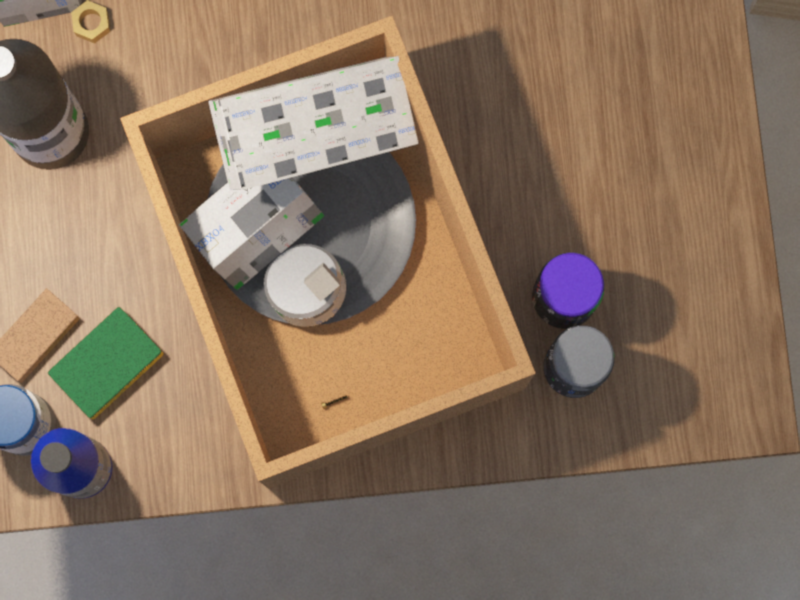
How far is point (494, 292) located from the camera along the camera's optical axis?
2.15 metres

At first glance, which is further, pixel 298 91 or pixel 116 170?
pixel 116 170

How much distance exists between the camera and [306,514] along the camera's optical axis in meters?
2.97

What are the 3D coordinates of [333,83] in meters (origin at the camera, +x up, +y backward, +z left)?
(0.221, -2.159, 0.068)

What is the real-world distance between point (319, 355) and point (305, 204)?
17.9cm

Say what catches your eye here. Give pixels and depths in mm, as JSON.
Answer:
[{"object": "nut", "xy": [86, 11], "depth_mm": 2351}, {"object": "jar", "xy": [568, 290], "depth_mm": 2222}]

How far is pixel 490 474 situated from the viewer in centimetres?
229.7

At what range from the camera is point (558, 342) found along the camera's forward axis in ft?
7.22

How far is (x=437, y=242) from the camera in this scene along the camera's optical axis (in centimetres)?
232.8

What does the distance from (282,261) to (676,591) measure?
96.2cm

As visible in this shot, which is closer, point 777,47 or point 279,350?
point 279,350

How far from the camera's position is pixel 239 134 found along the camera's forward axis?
2.12 meters

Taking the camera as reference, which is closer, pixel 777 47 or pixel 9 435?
pixel 9 435

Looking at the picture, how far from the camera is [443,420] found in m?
2.30

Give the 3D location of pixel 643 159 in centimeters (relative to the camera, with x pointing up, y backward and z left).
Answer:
(15.6, -234.5, -27.0)

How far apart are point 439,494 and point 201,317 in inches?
35.54

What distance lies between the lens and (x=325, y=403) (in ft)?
7.54

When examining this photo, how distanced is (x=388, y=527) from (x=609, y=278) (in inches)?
30.23
